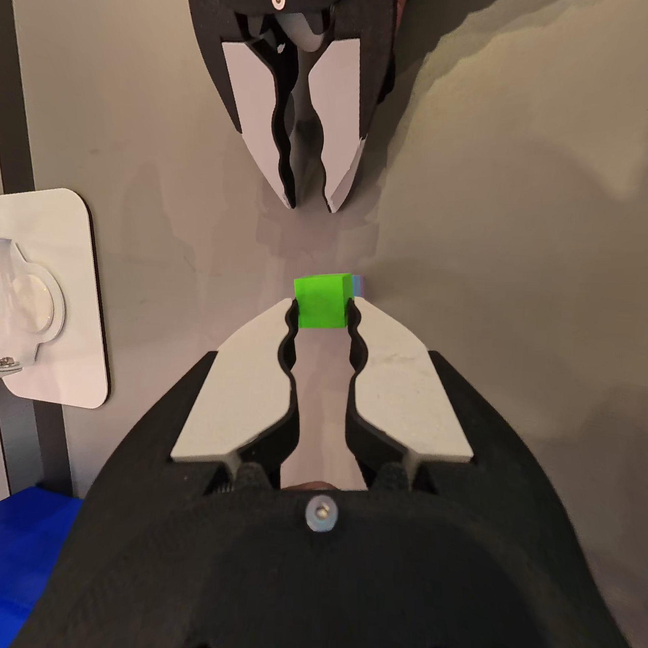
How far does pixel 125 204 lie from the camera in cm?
25.5

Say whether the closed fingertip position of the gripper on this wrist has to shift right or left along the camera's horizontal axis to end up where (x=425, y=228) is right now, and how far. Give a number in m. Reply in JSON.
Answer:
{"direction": "right", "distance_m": 0.073}

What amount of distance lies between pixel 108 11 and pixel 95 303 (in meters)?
0.254

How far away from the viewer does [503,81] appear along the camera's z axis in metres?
0.171

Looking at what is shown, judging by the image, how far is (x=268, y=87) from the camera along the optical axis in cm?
14.4

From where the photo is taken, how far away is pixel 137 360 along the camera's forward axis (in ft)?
0.912

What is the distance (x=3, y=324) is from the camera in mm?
314

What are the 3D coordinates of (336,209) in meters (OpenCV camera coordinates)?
(0.009, -0.083, 0.197)

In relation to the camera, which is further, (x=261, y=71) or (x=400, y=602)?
(x=261, y=71)

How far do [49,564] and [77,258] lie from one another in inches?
11.14

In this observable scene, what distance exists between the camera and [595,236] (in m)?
0.170

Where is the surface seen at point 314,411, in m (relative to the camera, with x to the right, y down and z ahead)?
(-0.008, 0.076, 0.236)

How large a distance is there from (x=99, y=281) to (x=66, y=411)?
0.541 feet

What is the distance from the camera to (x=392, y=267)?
0.668 feet

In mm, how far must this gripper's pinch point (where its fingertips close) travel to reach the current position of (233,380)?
73

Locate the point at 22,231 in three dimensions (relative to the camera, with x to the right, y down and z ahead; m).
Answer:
(-0.318, -0.098, 0.287)

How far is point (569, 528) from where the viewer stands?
51mm

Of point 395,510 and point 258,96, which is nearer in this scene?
point 395,510

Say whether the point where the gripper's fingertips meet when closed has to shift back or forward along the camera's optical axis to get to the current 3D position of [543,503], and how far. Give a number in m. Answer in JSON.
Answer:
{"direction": "back", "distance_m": 0.089}

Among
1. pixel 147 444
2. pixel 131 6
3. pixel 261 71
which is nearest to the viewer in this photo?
pixel 147 444

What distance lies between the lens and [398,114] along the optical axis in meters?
0.188

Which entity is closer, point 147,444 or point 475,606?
point 475,606

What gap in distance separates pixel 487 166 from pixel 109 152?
0.319 m

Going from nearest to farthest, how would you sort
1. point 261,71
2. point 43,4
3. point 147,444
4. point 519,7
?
point 147,444
point 261,71
point 519,7
point 43,4

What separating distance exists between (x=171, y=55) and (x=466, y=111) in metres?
0.237

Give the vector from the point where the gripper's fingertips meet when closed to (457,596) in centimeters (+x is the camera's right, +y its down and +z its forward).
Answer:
(2.0, 5.0, -10.3)

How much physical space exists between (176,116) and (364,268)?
20.5 cm
